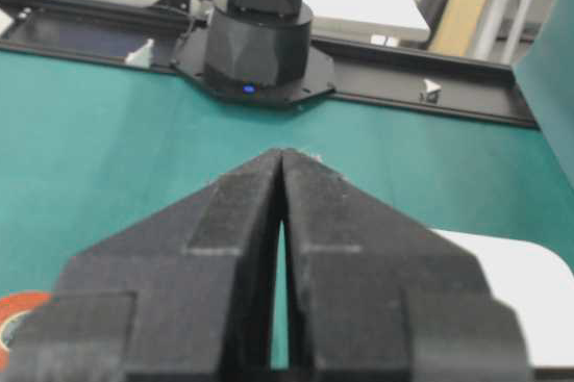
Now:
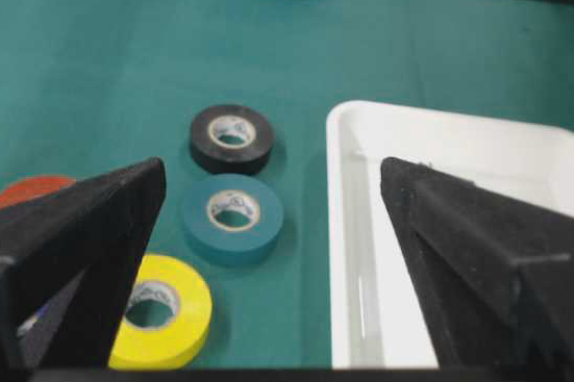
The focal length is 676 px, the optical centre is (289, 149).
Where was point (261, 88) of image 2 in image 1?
hidden
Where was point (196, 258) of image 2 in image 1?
hidden
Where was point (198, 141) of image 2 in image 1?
hidden
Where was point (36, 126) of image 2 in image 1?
[23, 242]
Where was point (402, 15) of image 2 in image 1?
[376, 139]
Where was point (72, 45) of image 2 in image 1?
[61, 166]
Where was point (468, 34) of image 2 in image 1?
[438, 157]
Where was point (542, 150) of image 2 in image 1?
[514, 262]
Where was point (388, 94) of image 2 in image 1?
hidden
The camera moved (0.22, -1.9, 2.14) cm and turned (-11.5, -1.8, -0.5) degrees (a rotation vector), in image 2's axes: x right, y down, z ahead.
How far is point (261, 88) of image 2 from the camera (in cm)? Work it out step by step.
In image 1: hidden, so can't triangulate
Depth: about 58.9 cm
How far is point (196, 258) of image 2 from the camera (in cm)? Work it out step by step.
In image 1: hidden, so can't triangulate
Depth: about 45.1 cm
